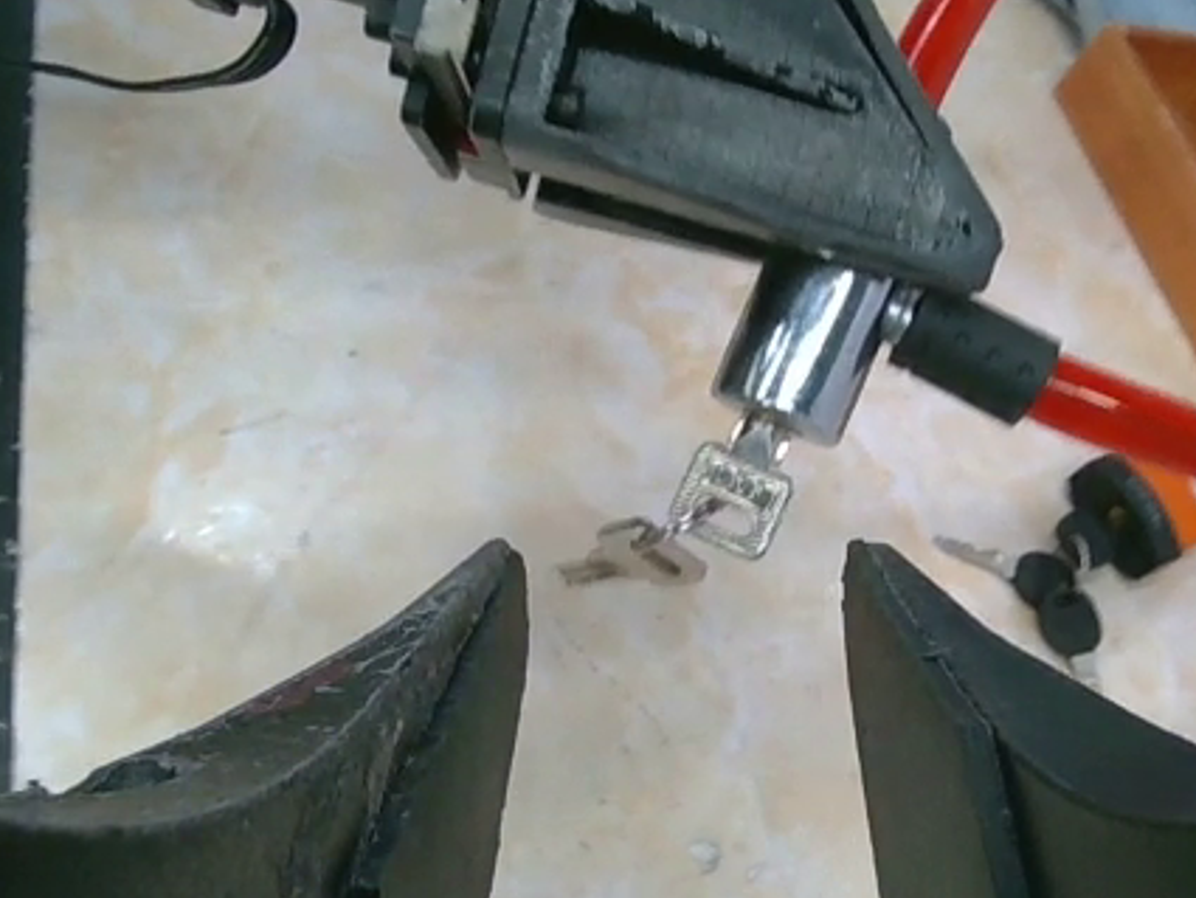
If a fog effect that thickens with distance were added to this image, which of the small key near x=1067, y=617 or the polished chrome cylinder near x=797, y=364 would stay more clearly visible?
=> the polished chrome cylinder
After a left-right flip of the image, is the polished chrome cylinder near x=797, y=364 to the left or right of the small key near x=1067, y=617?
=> right
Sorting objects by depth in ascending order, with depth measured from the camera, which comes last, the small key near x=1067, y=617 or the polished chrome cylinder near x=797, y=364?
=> the small key
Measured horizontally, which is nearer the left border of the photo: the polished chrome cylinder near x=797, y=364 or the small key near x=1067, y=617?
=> the polished chrome cylinder
